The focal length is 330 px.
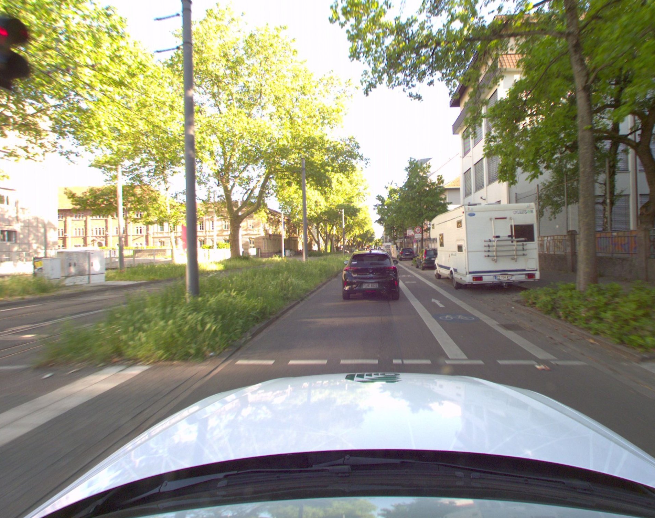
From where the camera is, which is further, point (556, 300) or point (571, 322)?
point (556, 300)

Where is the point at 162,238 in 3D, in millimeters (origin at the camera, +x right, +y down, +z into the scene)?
(-34658, -4458, 76634)

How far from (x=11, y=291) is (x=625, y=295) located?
18.4m

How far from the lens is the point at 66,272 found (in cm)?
1604

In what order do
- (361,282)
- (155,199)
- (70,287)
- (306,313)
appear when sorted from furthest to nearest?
(155,199) → (70,287) → (361,282) → (306,313)

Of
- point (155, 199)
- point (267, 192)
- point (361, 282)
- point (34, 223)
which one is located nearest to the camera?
point (361, 282)

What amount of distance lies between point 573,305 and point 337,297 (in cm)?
676

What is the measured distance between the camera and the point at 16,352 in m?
6.34

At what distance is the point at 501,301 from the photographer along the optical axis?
9.16 m

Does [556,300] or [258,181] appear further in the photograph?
[258,181]

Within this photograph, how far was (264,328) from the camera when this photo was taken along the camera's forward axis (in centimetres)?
657

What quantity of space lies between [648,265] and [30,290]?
21.5 metres

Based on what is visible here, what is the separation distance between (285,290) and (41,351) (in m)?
4.92

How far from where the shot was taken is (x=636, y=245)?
9.84 meters

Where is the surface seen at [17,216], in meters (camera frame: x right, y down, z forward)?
(-39.67, -5.62, 48.58)

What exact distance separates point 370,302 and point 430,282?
6220mm

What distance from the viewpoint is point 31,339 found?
715 centimetres

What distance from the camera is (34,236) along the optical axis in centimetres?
5080

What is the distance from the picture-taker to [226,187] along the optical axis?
105 feet

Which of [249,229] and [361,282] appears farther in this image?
[249,229]

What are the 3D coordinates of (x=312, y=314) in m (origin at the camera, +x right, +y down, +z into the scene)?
(-0.29, 1.30, 8.11)

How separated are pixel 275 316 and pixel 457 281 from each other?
666 cm

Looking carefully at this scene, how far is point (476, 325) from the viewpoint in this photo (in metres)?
6.51
